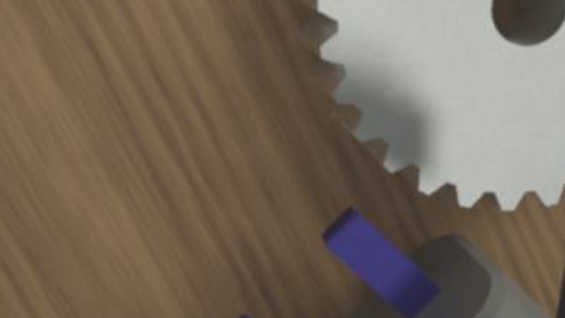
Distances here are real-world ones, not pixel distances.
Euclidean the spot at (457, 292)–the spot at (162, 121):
0.049 m
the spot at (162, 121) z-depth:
0.129 m
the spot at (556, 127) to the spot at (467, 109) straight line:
0.013 m
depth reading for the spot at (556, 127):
0.125 m
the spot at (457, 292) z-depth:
0.126 m
